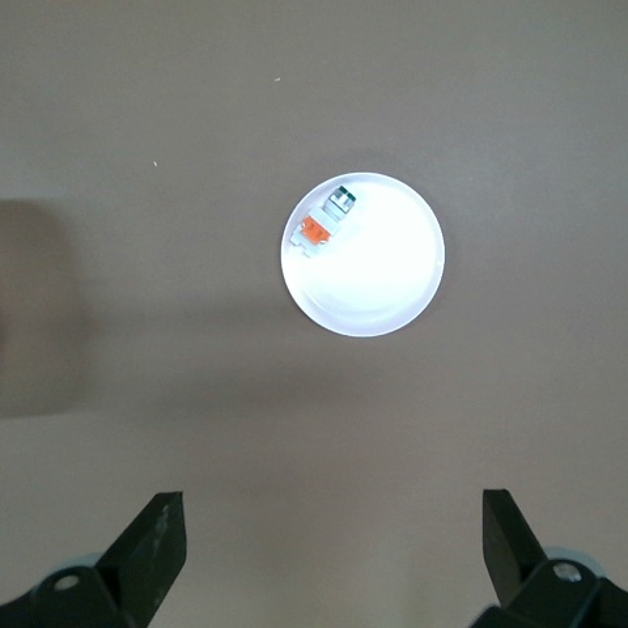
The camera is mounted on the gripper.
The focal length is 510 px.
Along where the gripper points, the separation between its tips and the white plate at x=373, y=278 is 0.437 m.
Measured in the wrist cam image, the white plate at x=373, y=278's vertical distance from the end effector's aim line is 0.054 m up.
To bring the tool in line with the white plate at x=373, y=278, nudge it right.
